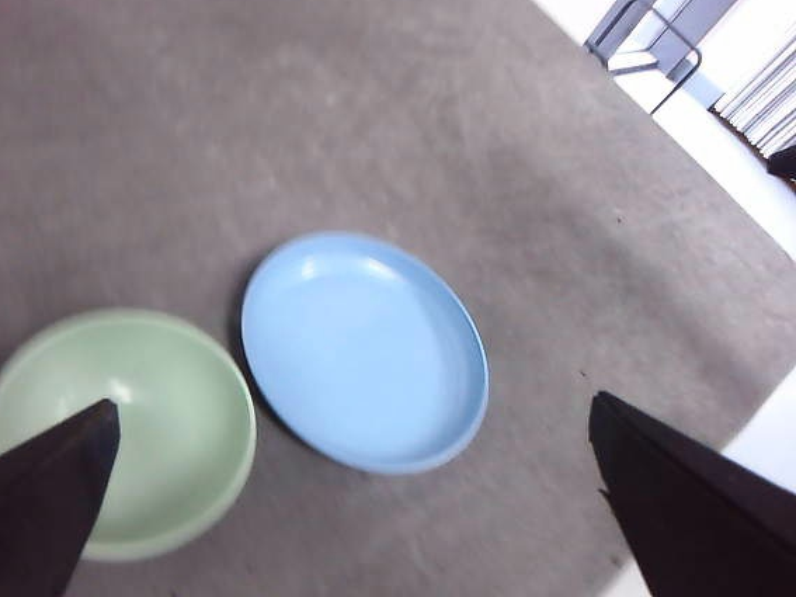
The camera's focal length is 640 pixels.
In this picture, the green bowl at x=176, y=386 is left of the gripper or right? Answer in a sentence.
It's left for the green bowl at x=176, y=386.
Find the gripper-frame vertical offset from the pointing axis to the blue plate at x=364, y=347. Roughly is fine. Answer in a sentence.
Shift 16 centimetres down.
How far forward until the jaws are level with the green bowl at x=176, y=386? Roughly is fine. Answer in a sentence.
I'd say 24 centimetres.
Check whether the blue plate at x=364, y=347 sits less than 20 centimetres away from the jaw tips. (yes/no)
no
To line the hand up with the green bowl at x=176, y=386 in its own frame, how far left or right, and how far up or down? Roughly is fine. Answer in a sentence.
The gripper should go 12 centimetres left and 14 centimetres down.
